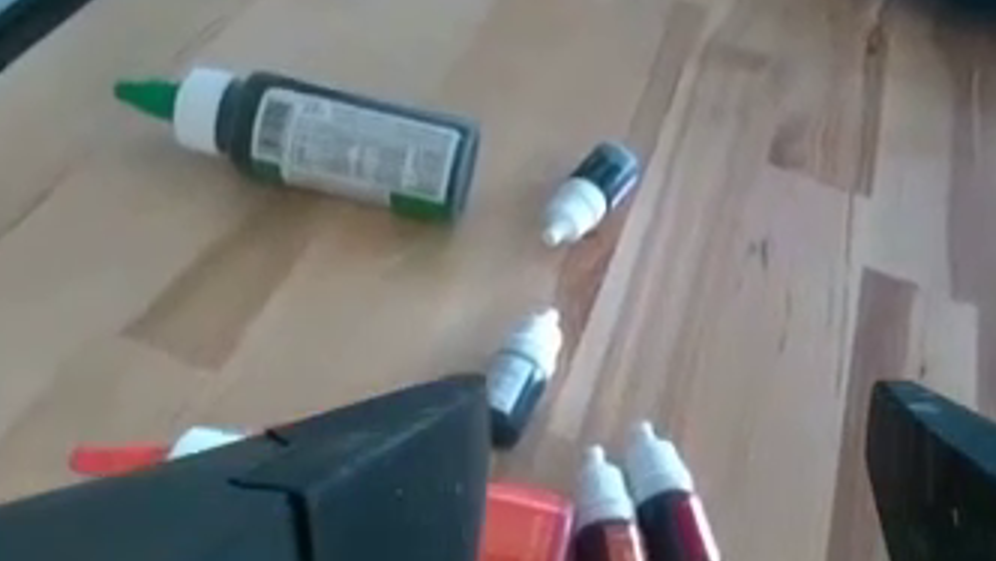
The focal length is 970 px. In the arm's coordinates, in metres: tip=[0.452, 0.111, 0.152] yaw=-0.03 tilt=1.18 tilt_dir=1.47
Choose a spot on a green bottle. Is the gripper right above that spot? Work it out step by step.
Green bottle: at (319, 139)
Spot straight below the gripper: below the image
Error right in the image ≈ -0.082 m
Error up in the image ≈ 0.182 m
Image right, in the arm's axes = (cos(yaw), sin(yaw)) = (cos(-0.03), sin(-0.03)) = (1.000, -0.030)
Image up, in the arm's axes = (-sin(yaw), cos(yaw)) = (0.030, 1.000)
Move = error right · image right + error up · image up = -0.082 · (1.000, -0.030) + 0.182 · (0.030, 1.000) = (-0.077, 0.184) m
New position = tip + move = (0.452, 0.111) + (-0.077, 0.184) = (0.375, 0.295) m
Distance to move = √((-0.077)² + 0.184²) = 0.199 m
Lined up (within 0.02 m)? 0.199 ≥ 0.02, so no
